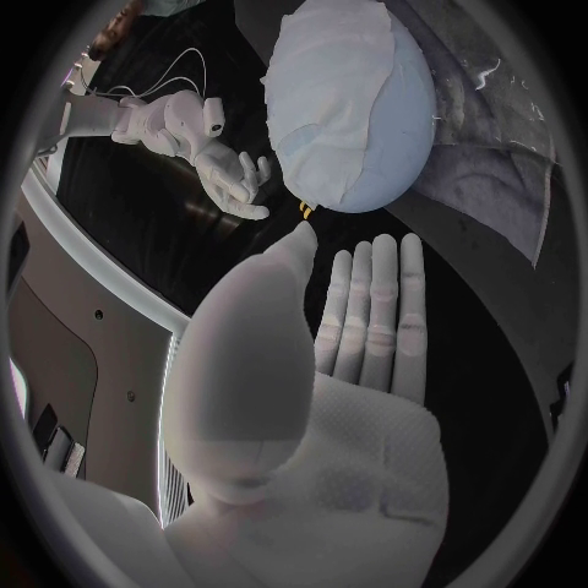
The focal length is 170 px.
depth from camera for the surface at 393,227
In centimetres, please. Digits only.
29.0
